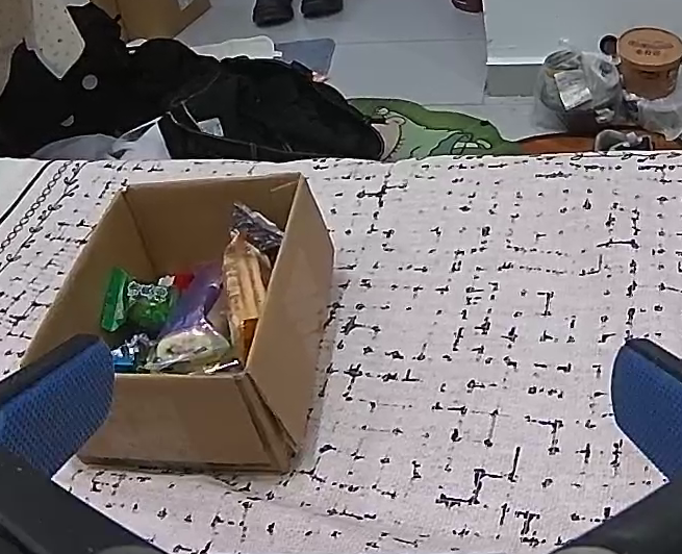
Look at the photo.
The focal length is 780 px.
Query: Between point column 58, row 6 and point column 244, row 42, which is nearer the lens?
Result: Looking at point column 244, row 42 and point column 58, row 6, what sits nearer the lens is point column 58, row 6.
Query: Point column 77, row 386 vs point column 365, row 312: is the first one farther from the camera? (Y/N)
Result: N
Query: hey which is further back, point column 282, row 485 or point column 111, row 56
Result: Of point column 282, row 485 and point column 111, row 56, the more distant from the viewpoint is point column 111, row 56.
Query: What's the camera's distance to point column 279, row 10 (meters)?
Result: The camera is separated from point column 279, row 10 by 2.05 m.
